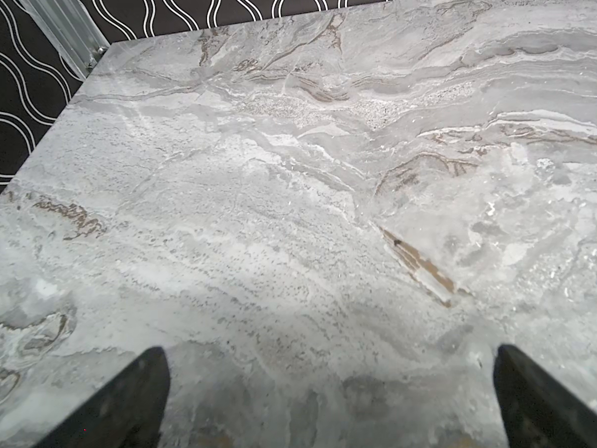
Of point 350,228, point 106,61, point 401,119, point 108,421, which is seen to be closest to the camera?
point 108,421

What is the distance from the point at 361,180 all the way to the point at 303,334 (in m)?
0.092

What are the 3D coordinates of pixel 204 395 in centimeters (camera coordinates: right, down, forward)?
(-4.0, 6.9, 16.3)

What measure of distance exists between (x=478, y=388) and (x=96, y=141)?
1.001 feet

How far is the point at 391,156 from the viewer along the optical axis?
0.696 ft

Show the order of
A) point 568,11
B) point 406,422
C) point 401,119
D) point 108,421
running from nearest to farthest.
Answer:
point 108,421, point 406,422, point 401,119, point 568,11

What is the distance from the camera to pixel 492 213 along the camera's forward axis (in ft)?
0.577

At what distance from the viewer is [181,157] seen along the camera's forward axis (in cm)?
25.4

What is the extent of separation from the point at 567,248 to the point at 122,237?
251mm

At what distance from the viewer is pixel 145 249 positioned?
214mm

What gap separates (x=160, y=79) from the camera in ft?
1.050

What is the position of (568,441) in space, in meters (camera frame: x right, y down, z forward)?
(0.054, 0.040, 0.067)

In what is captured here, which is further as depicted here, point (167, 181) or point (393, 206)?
point (167, 181)

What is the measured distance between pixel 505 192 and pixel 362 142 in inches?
3.71

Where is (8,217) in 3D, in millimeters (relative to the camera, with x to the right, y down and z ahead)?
(-197, -6, 253)

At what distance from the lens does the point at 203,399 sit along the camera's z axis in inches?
6.38

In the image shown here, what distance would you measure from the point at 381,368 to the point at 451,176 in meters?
0.111

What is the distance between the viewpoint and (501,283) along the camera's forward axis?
15.6 centimetres

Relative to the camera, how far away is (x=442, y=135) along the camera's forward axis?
21.3 cm

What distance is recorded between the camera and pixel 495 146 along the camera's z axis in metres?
0.199

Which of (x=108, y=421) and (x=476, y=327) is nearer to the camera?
(x=108, y=421)

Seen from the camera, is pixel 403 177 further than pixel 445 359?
Yes

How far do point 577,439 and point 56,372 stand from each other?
0.684 ft
